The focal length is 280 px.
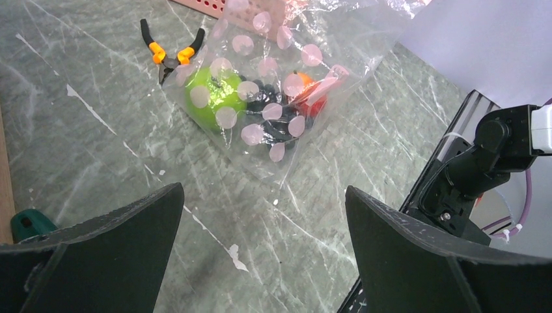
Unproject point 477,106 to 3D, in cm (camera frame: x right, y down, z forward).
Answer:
(43.1, -11.0, 59.3)

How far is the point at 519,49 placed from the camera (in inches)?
20.94

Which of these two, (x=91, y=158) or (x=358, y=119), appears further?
(x=358, y=119)

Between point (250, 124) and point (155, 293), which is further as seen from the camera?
point (250, 124)

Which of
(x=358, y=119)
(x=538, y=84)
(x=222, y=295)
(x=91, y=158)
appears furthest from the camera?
(x=538, y=84)

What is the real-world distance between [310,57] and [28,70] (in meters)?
0.36

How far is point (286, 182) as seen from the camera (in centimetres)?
37.4

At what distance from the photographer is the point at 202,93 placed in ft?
1.05

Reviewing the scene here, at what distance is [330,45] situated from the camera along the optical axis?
32.9cm

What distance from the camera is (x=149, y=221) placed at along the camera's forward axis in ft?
0.36

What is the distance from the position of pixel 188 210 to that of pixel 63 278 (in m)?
0.26

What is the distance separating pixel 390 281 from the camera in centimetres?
9.1

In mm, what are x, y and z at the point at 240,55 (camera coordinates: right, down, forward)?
(-41, -122, 334)

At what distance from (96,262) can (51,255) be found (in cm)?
1.8

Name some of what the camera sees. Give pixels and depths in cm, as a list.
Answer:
- bag [286, 39]: 32.6 cm

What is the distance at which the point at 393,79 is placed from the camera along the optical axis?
55.9 cm

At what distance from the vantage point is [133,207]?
10.6cm

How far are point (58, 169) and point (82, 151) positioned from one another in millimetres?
31
